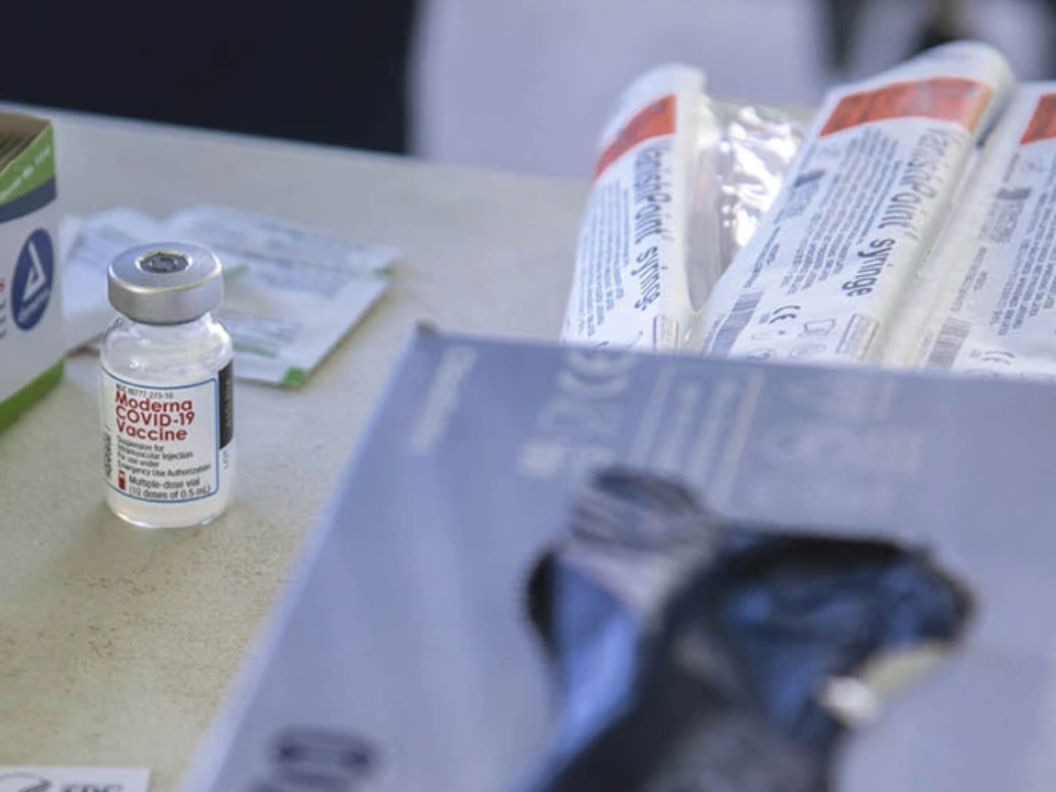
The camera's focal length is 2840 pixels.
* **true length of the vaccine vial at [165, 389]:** 52 mm.
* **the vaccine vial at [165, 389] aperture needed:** 24 mm.
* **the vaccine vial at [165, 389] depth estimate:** 521 mm.
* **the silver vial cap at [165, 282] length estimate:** 21 mm.
